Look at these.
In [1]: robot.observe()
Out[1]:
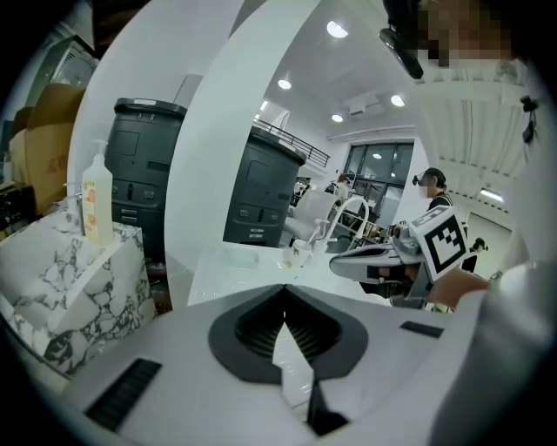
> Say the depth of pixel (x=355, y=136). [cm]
518.1
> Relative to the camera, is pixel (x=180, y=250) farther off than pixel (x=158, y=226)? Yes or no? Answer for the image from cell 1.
No
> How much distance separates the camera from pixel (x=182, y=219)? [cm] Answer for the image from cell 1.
38.4
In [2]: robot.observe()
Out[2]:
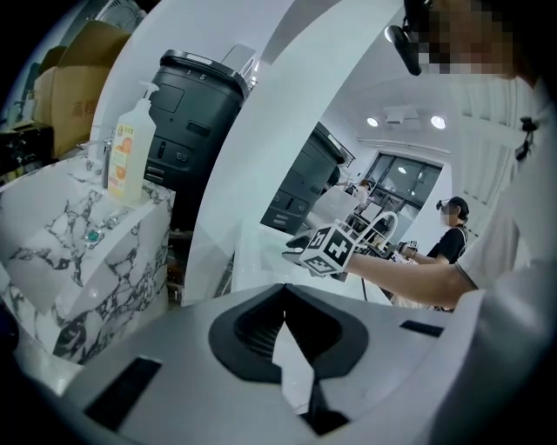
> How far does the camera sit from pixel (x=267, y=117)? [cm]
31.2
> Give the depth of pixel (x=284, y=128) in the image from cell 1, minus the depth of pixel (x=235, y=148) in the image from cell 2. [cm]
487.8
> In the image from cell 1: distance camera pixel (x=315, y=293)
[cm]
9.0
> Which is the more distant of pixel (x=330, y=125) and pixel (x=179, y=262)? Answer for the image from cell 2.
pixel (x=330, y=125)
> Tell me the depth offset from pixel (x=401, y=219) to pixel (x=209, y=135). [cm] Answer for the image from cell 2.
-346.9
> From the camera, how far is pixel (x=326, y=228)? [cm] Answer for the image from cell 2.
24.9
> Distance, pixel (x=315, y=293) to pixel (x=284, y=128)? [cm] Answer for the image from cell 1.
667.1
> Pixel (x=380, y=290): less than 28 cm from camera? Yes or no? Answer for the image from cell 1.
Yes
